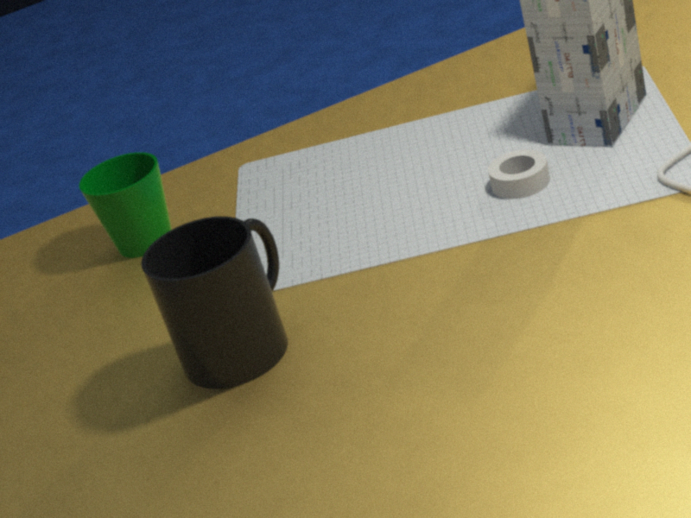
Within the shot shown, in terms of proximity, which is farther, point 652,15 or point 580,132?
point 652,15

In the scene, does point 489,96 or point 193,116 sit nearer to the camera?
point 489,96

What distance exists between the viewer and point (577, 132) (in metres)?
1.163

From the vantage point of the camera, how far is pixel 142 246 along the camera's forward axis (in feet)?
3.944

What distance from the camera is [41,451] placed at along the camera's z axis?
0.992 meters

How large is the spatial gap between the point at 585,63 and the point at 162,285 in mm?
423

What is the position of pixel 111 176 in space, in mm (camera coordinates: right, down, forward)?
(-222, -78, 1227)

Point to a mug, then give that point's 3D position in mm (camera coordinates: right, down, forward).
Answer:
(218, 302), at (-94, 32, 959)

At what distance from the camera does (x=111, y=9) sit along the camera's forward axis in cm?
399.7

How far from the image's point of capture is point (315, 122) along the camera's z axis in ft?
4.458

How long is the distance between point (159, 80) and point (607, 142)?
2394 mm

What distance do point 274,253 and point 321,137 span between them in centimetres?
29.8

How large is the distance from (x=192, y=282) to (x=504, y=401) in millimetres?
243

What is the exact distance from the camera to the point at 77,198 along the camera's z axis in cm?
293.0

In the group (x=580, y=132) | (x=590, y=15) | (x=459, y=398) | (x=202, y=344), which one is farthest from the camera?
(x=580, y=132)

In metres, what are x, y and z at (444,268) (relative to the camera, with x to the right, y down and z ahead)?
(0.081, 0.007, 1.063)

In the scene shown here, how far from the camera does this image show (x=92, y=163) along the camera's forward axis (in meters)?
3.071

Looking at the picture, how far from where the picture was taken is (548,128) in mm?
1175
